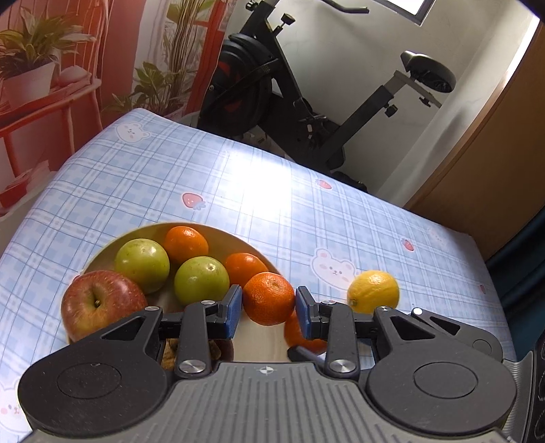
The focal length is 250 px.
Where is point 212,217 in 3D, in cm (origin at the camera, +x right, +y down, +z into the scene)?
(-6.1, -1.5, 28.0)

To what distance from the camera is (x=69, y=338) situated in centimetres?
12.6

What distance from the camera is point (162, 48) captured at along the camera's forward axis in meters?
0.582

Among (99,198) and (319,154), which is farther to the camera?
(319,154)

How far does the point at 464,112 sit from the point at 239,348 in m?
0.856

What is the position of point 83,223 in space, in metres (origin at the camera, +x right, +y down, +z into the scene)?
(-0.191, -0.007, 0.214)

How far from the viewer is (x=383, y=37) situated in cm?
77.9

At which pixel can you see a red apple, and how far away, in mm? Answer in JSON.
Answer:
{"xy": [101, 303], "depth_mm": 129}

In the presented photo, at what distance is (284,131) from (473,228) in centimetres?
79.8

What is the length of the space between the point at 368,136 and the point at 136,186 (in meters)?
1.120

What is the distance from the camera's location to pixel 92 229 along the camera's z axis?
0.700 ft

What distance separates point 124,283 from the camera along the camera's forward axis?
14.4 cm

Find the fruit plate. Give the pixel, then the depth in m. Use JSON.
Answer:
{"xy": [217, 233], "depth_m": 0.236}

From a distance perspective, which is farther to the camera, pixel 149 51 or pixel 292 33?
pixel 292 33

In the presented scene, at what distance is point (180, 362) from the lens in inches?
2.43

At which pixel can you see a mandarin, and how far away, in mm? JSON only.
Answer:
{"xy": [268, 298], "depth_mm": 142}

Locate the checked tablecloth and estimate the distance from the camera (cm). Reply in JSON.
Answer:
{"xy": [273, 191], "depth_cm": 34.7}

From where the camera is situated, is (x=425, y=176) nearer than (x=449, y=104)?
Yes

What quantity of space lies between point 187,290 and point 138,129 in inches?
11.50

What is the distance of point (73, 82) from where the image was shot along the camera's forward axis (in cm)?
40.4

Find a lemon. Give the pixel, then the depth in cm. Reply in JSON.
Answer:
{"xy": [374, 291], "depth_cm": 23.1}

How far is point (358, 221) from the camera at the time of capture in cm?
37.5
